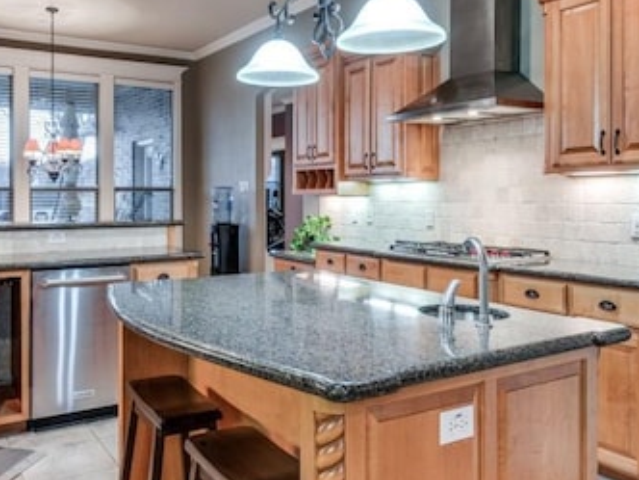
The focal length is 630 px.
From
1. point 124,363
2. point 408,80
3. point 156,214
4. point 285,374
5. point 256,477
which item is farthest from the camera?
point 156,214

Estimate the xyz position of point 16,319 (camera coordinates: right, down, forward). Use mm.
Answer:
(-1717, 445, 3439)

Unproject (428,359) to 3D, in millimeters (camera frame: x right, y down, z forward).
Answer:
(237, 264, 1475)

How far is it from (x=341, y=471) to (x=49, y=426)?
2.78 m

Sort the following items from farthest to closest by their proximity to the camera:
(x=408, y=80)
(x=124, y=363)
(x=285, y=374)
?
1. (x=408, y=80)
2. (x=124, y=363)
3. (x=285, y=374)

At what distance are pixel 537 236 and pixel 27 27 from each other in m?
5.52

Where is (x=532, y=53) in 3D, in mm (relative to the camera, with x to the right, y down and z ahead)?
(1245, -1116, 3826)

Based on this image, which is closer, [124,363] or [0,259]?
[124,363]

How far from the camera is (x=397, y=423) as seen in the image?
144cm

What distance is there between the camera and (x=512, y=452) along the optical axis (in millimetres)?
1659

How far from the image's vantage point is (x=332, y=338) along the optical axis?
5.45ft

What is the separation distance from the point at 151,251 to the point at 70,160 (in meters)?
2.23

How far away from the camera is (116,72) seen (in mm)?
7179

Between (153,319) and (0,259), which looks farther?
(0,259)

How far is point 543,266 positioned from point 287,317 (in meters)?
1.91

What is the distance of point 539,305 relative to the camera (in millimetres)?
3240

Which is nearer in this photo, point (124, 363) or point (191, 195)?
point (124, 363)

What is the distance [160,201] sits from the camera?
7.68 metres

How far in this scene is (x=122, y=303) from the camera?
2.09 metres

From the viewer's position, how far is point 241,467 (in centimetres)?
167

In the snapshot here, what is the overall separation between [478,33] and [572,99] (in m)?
0.78

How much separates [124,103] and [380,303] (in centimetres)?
608

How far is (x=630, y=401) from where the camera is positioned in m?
3.00
